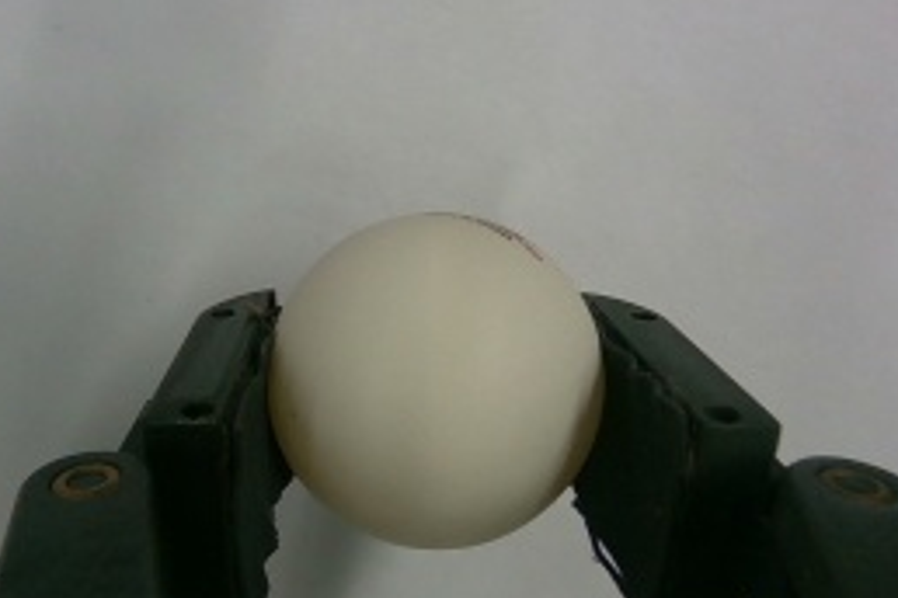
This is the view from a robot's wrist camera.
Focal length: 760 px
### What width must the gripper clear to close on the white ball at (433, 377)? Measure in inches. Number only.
1.3

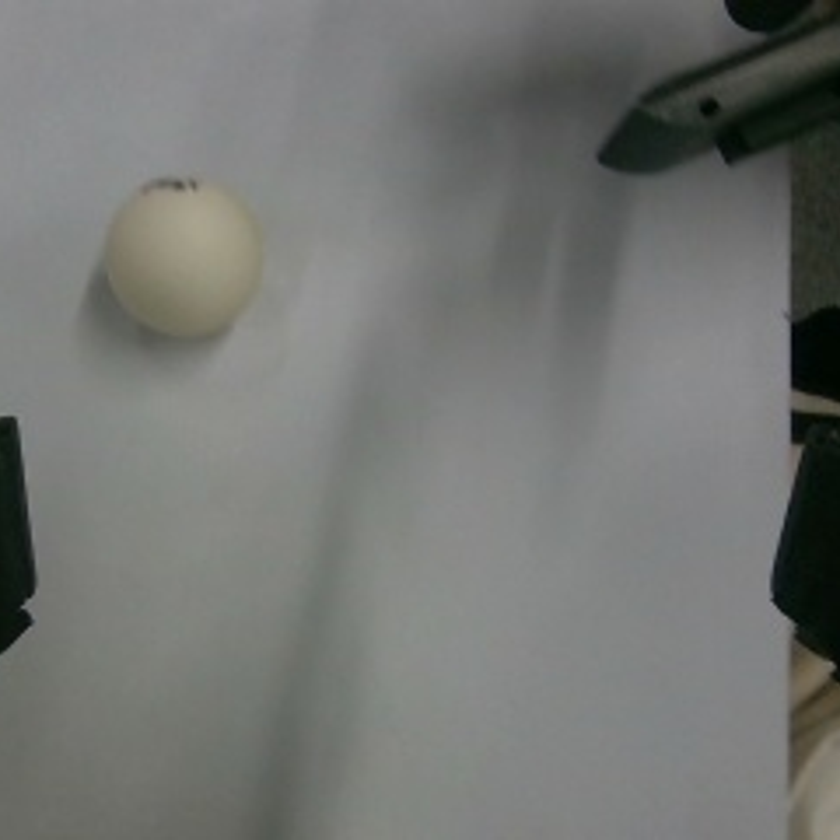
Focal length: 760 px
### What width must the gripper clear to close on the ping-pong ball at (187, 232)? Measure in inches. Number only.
1.5

